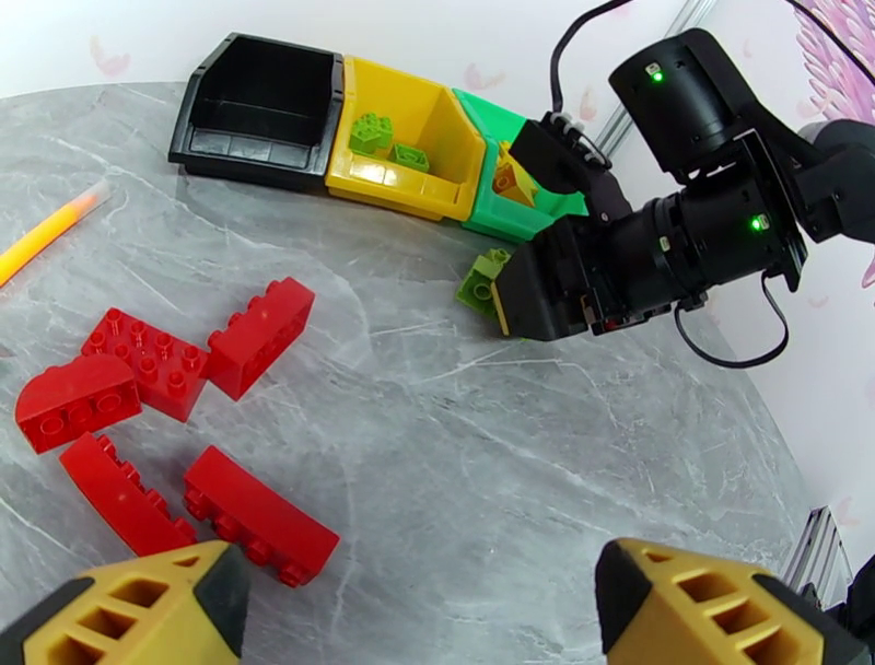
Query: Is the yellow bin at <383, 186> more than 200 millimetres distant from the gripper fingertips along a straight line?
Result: yep
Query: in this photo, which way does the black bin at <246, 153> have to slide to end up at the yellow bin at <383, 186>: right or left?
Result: right
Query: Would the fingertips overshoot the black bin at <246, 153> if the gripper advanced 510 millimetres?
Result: yep
